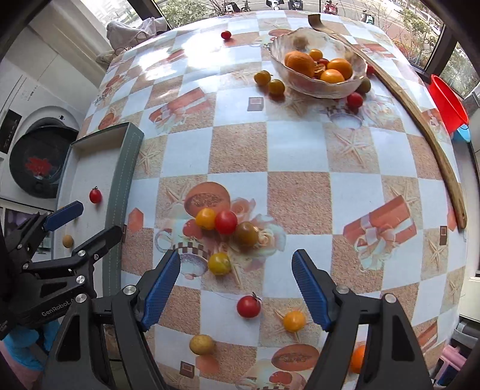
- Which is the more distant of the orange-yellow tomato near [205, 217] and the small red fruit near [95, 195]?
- The small red fruit.
